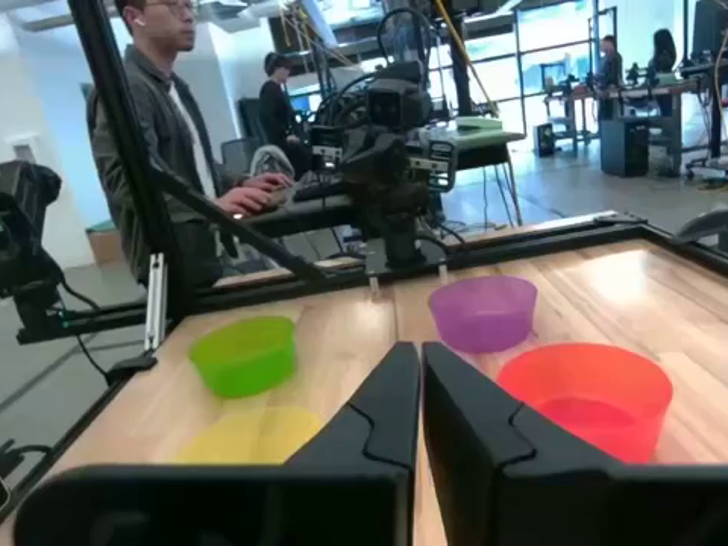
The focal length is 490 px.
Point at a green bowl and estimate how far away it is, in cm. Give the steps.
Pixel: (234, 364)
Opposite edges: (199, 373), (293, 342)
Apparent size = √((293 − 199)² + (373 − 342)²) = 99 px
Actual size ≈ 10.0 cm
Distance = focal length × actual size ÷ apparent size = 490 × 10.0 ÷ 99 = 49.5 cm
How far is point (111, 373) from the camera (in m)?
0.60
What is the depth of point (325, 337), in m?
0.62
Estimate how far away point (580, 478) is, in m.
0.04
